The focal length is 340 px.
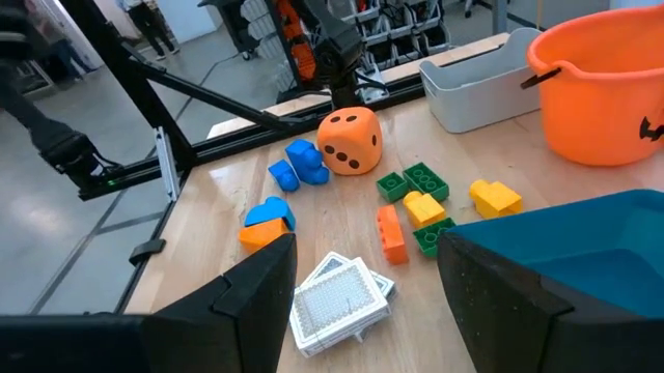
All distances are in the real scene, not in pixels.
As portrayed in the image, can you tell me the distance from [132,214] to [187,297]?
2650mm

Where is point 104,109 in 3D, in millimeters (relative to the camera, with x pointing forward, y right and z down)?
(4347, -3001, -1045)

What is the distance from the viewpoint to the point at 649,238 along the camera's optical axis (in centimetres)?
28.9

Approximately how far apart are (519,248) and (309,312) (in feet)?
0.691

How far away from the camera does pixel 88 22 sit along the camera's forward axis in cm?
52.9

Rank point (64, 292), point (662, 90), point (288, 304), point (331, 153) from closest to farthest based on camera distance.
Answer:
point (288, 304), point (662, 90), point (331, 153), point (64, 292)

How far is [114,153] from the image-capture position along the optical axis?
121.69 inches

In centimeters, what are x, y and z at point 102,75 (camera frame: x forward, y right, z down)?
(531.0, -370.2, -182.7)

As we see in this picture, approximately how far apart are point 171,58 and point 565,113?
5.765 meters

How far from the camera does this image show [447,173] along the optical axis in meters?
0.464

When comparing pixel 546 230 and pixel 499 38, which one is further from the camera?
pixel 499 38

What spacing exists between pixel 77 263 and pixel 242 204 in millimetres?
2152

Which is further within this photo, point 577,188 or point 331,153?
point 331,153

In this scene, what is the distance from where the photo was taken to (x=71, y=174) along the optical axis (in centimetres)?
71.1

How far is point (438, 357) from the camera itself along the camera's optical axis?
11.45 inches

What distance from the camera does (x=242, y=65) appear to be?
4.112m

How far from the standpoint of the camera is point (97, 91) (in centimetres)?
514.4
